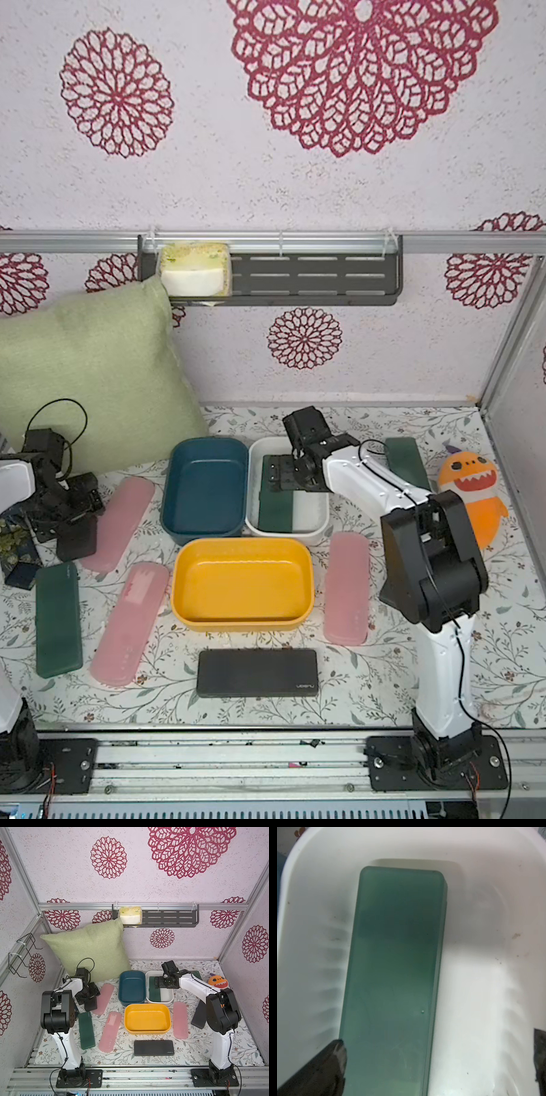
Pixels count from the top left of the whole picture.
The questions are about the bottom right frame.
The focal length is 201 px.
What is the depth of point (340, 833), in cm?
13.0
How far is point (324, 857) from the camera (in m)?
0.13
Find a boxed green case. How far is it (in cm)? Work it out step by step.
Pixel: (394, 964)
Endpoints: (345, 991), (436, 1001)
Size in the image = sqrt((436 - 345)^2 + (1001 - 991)^2) = 92 px
Physical size ≈ 7.0 cm
Depth = focal length * physical size / size in the image = 201 * 7.0 / 92 = 15.3 cm
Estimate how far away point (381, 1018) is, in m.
0.15
